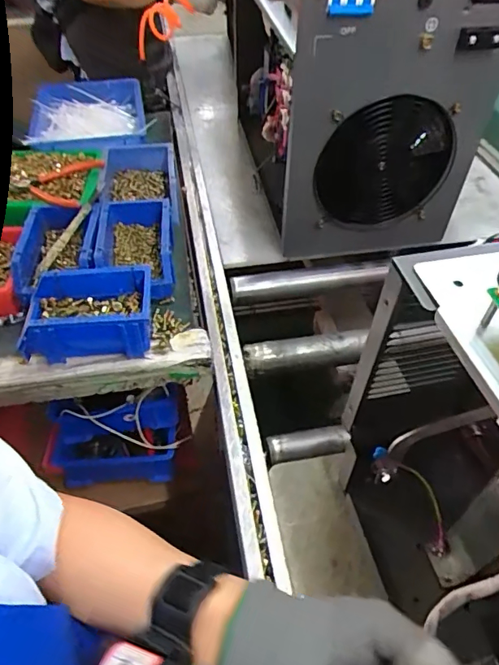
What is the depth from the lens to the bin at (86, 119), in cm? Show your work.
Edge pixels: (29, 119), (144, 114)
Actual size parallel to the image plane ~ 23.7 cm
Size in the image = sqrt((144 - 29)**2 + (119 - 114)**2) = 115 px
Focal length ~ 470 px
Depth = focal length * actual size / size in the image = 470 * 23.7 / 115 = 96.9 cm
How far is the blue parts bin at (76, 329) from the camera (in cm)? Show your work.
Edge pixels: (25, 318), (151, 317)
Actual size parallel to the image plane ~ 16.1 cm
Size in the image = sqrt((151 - 25)**2 + (318 - 317)**2) = 126 px
Depth = focal length * actual size / size in the image = 470 * 16.1 / 126 = 60.1 cm
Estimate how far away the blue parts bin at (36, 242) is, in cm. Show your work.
Edge pixels: (29, 212), (29, 302)
Actual size parallel to the image plane ~ 13.2 cm
Size in the image = 302 - 212 = 90 px
Depth = focal length * actual size / size in the image = 470 * 13.2 / 90 = 68.9 cm
